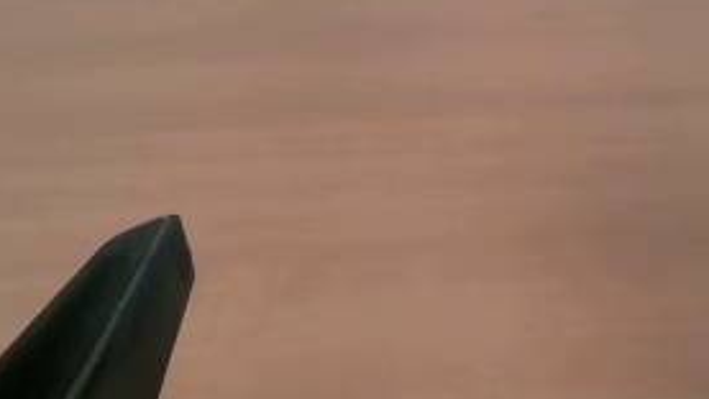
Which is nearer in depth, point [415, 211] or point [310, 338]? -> Point [310, 338]
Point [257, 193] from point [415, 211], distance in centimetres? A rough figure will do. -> 9cm
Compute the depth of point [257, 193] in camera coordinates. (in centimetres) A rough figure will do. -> 49cm
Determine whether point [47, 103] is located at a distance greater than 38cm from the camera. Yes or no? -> Yes
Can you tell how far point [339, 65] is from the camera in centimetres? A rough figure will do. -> 60cm
